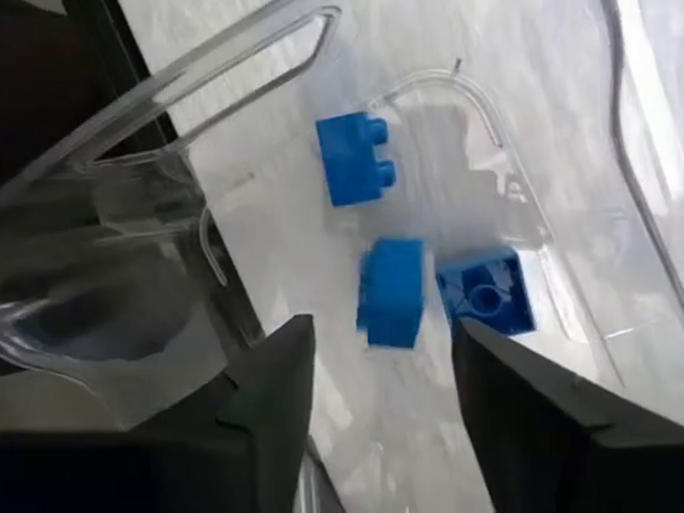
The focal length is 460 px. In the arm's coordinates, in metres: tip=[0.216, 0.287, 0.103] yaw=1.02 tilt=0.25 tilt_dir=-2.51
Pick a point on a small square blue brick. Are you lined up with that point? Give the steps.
Small square blue brick: pixel (391, 298)
Going straight down, the gripper lands at: (419, 256)
Gap right in the picture ~ -0.009 m
Gap up in the picture ~ -0.012 m
Picture right, in the arm's axes = (cos(yaw), sin(yaw)) = (cos(1.02), sin(1.02)) = (0.523, 0.852)
Picture up, in the arm's axes = (-sin(yaw), cos(yaw)) = (-0.852, 0.523)
Move = gap right * picture right + gap up * picture up = -0.009 * (0.523, 0.852) + (-0.012) * (-0.852, 0.523) = (0.006, -0.014) m
New position = tip + move = (0.216, 0.287) + (0.006, -0.014) = (0.222, 0.273) m
Length of the move = sqrt(0.006**2 + (-0.014)**2) = 0.015 m
Lined up (within 0.02 m)? 0.015 < 0.02, so yes
